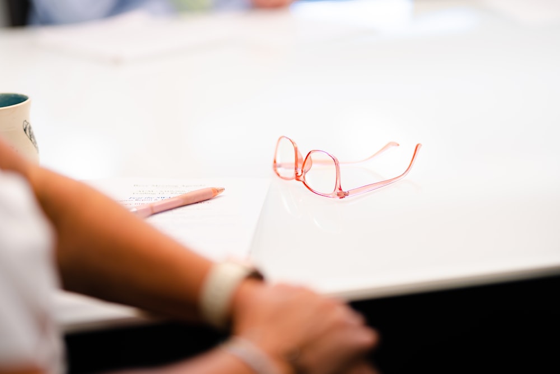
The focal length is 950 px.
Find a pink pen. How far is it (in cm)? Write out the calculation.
Pixel: (176, 202)
Opposite edges: (131, 212), (223, 188)
Apparent span = √((223 − 131)² + (212 − 188)²) = 95 px
Actual span ≈ 7.9 cm
Distance = focal length × actual span / apparent span = 950 × 7.9 / 95 = 79.0 cm
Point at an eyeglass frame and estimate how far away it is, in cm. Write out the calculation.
Pixel: (337, 163)
Opposite edges: (272, 166), (407, 172)
Apparent span = √((407 − 272)² + (172 − 166)²) = 135 px
Actual span ≈ 12.0 cm
Distance = focal length × actual span / apparent span = 950 × 12.0 / 135 = 84.4 cm
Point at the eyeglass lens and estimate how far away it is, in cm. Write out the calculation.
Pixel: (320, 172)
Opposite edges: (315, 151), (326, 194)
Apparent span = √((326 − 315)² + (194 − 151)²) = 44 px
Actual span ≈ 4.1 cm
Distance = focal length × actual span / apparent span = 950 × 4.1 / 44 = 88.5 cm
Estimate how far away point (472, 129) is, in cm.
97.8
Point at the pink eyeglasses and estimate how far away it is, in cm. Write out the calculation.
Pixel: (324, 169)
Opposite edges: (274, 163), (402, 178)
Apparent span = √((402 − 274)² + (178 − 163)²) = 129 px
Actual span ≈ 11.8 cm
Distance = focal length × actual span / apparent span = 950 × 11.8 / 129 = 86.9 cm
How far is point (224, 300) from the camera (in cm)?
65.8
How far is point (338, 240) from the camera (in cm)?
74.5
